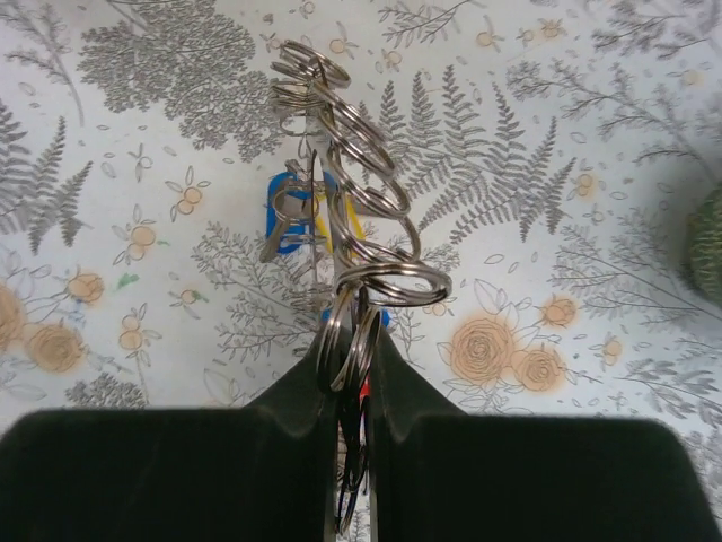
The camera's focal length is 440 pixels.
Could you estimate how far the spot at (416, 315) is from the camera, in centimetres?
Maybe 27.2 centimetres.
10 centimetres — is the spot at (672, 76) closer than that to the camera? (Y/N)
N
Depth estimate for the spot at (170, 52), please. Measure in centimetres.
Somewhere near 24.7 centimetres.
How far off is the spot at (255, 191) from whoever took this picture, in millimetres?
Roughly 257 millimetres from the viewpoint.
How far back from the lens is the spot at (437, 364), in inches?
About 10.8 inches.
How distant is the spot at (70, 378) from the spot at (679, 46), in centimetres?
Looks like 42.1 centimetres.
